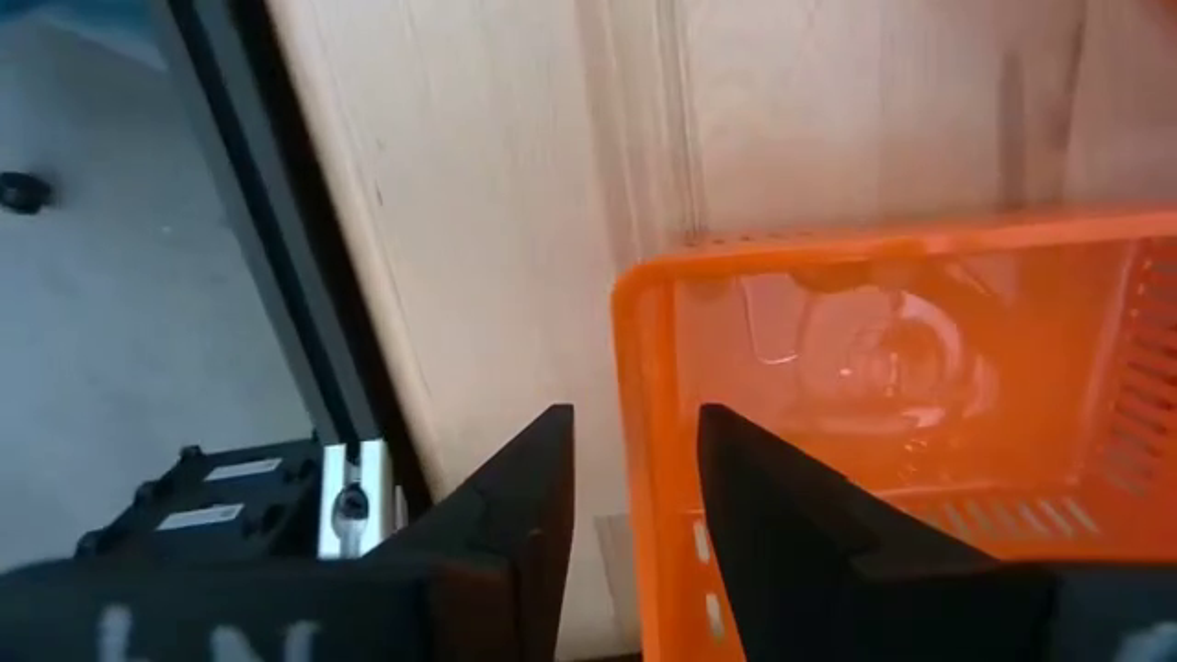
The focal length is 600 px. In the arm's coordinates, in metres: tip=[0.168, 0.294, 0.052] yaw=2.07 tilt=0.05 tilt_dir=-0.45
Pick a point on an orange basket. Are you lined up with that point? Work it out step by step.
Orange basket: pixel (949, 352)
Spot straight below the gripper: (635, 312)
Error right in the image ≈ 0.091 m
Error up in the image ≈ -0.011 m
Image right, in the arm's axes = (cos(yaw), sin(yaw)) = (cos(2.07), sin(2.07)) = (-0.479, 0.878)
Image up, in the arm's axes = (-sin(yaw), cos(yaw)) = (-0.878, -0.479)
Move = error right × image right + error up × image up = 0.091 × (-0.479, 0.878) + (-0.011) × (-0.878, -0.479) = (-0.034, 0.085) m
New position = tip + move = (0.168, 0.294) + (-0.034, 0.085) = (0.134, 0.379) m
Length of the move = √((-0.034)² + 0.085²) = 0.092 m
Lined up (within 0.02 m)? 0.092 ≥ 0.02, so no
